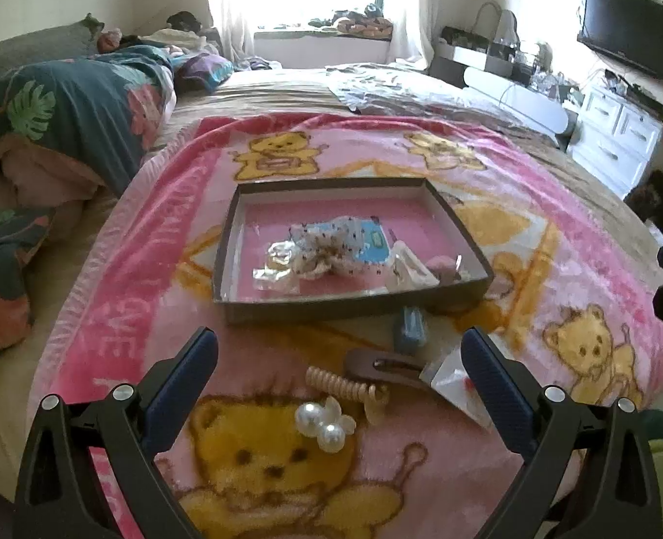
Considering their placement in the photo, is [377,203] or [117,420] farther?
[377,203]

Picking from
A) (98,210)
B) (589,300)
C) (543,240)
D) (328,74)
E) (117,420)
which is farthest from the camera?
(328,74)

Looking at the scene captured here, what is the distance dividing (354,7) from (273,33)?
867 millimetres

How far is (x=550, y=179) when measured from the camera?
0.59 metres

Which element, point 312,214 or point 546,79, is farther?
point 546,79

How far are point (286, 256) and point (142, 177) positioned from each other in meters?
0.34

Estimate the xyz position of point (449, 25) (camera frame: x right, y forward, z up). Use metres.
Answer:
(1.176, 2.076, 2.419)

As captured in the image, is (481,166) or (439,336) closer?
(439,336)

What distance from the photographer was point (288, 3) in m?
2.02

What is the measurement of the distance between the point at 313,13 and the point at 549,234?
3.04 metres

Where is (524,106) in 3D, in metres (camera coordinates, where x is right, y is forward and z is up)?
(1.290, 1.476, 1.067)

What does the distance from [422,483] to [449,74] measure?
2930mm

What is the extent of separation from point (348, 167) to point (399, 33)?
2.68m

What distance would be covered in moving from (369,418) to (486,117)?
1040 millimetres

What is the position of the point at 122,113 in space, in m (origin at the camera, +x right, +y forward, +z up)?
(-0.377, 0.384, 0.269)

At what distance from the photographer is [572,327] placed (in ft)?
0.96

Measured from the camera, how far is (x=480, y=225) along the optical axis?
0.44m

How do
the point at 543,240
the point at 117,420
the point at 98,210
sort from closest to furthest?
the point at 117,420 < the point at 543,240 < the point at 98,210

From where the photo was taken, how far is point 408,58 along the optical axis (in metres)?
2.30

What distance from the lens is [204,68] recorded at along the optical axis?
3.330 feet

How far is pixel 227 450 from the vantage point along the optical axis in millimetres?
201

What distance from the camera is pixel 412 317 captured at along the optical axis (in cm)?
27.8

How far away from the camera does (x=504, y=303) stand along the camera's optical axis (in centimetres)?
32.9
